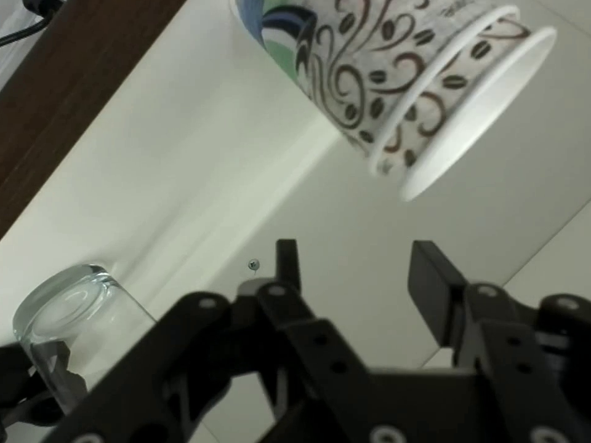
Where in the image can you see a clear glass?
(84, 326)

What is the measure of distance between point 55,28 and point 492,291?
0.233 meters

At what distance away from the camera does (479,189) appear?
46.1cm

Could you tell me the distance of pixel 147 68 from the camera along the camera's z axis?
8.59 inches

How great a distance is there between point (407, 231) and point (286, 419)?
16.25 inches

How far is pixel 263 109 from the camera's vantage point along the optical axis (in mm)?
343

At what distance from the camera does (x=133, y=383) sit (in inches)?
3.44

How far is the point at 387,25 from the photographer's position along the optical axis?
179mm

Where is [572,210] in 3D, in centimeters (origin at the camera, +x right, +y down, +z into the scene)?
(25.4, -1.0, 43.1)

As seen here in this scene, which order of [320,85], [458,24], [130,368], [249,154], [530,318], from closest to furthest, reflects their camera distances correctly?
[130,368]
[530,318]
[458,24]
[320,85]
[249,154]

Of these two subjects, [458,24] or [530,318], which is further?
[458,24]

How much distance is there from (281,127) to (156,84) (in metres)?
0.175

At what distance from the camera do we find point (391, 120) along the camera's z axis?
0.588 ft

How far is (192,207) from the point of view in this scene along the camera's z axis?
37.4 cm

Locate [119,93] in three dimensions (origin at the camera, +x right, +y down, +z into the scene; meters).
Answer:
(-0.086, -0.063, 0.216)

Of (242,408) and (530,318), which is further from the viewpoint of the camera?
(242,408)

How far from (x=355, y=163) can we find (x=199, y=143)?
232 mm

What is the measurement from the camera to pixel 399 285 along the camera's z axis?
476mm
